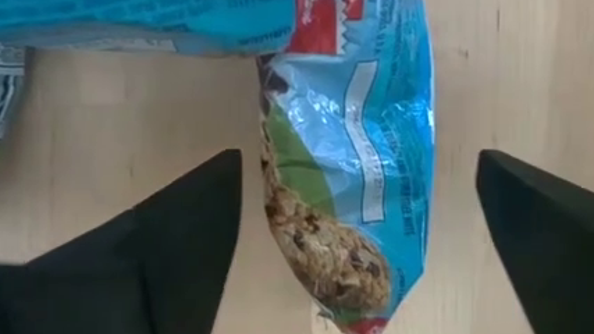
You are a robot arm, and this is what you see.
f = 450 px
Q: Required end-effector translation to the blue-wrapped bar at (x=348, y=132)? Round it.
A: 0 cm to the left; 2 cm up; 1 cm back
